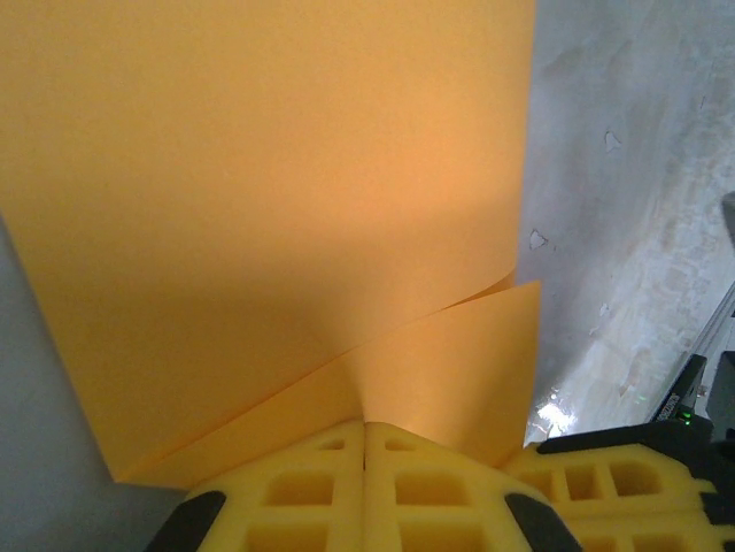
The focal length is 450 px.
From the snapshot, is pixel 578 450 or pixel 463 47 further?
pixel 578 450

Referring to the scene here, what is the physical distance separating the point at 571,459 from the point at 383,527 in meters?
0.086

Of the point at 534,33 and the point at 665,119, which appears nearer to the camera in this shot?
the point at 534,33

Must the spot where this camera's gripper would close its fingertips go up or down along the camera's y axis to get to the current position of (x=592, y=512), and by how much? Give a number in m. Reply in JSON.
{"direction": "down", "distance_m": 0.021}

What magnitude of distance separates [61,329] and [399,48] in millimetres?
66

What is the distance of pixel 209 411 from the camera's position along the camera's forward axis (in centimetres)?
6.8

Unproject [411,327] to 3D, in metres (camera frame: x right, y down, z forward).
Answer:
(0.011, 0.010, 0.096)

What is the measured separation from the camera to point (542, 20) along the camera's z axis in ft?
0.343

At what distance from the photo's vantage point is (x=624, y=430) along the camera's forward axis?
12.1cm

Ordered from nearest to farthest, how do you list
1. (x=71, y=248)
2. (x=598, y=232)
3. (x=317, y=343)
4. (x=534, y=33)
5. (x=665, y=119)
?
1. (x=71, y=248)
2. (x=317, y=343)
3. (x=534, y=33)
4. (x=598, y=232)
5. (x=665, y=119)

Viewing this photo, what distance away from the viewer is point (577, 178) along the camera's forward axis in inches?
5.48

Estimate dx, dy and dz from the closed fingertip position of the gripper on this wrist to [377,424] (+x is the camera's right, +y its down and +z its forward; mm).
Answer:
(3, -6, -6)

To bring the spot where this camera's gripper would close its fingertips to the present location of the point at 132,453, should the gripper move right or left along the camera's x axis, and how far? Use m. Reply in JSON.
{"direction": "left", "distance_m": 0.032}

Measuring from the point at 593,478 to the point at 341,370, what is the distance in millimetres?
80

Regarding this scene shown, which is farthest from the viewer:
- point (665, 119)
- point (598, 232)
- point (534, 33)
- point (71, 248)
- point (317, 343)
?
point (665, 119)

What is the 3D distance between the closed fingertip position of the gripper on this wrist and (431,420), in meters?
0.021

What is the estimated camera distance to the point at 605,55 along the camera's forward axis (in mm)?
132

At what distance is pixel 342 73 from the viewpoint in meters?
0.070

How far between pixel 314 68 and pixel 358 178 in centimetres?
1.9

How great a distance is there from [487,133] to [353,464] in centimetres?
7.4

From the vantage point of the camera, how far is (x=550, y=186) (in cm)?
12.8

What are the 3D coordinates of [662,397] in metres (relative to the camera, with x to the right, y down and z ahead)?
(0.235, 0.091, 0.348)

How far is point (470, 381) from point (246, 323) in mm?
69

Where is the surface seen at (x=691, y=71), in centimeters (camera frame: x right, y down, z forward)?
(14.5, -9.1, 19.5)

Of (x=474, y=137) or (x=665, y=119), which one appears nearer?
(x=474, y=137)

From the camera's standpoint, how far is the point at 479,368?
118 mm

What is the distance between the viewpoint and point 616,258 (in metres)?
0.185
